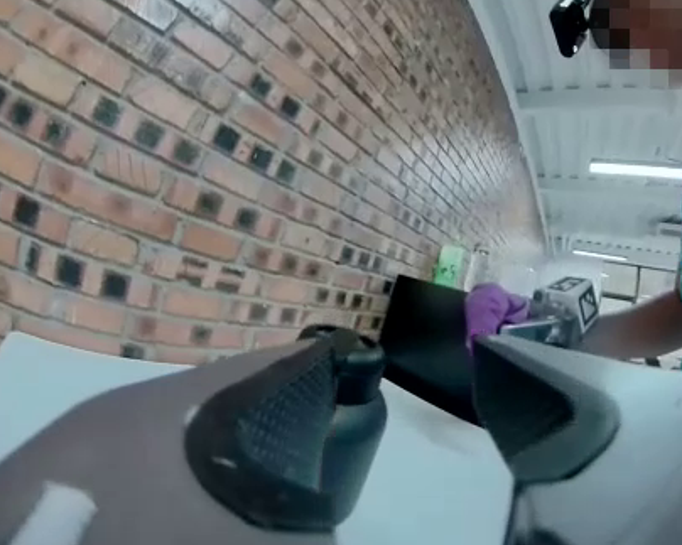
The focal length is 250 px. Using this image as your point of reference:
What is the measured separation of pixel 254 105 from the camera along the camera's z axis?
0.419 meters

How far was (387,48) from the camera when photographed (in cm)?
55.2

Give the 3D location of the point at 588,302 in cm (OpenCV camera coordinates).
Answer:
(35.8, 6.5, 27.7)

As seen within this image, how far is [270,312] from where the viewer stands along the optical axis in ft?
1.899

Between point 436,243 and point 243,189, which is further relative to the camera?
point 436,243

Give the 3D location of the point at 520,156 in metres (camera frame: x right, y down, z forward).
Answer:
(1.540, -0.975, 1.700)

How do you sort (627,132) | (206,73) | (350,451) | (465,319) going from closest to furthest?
(350,451) → (206,73) → (465,319) → (627,132)

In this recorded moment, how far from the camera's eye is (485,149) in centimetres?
114.2

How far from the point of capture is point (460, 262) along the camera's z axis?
0.949 metres

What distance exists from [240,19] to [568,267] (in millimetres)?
6337

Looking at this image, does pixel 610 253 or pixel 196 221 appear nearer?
pixel 196 221

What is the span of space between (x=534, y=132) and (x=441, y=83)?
2.186m

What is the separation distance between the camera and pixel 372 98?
0.582 meters

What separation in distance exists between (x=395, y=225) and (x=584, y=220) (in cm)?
478.0

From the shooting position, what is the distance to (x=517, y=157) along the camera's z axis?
1.648 m

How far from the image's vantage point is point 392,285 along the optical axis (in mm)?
849

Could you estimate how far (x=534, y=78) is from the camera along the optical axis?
4.365ft

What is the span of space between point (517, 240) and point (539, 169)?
1481 millimetres

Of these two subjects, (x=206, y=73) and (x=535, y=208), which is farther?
(x=535, y=208)

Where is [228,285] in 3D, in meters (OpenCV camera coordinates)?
(-0.218, 0.030, 0.502)

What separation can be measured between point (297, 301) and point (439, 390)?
45.1cm

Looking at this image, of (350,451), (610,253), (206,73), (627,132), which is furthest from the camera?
(610,253)

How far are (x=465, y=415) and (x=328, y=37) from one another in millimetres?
998
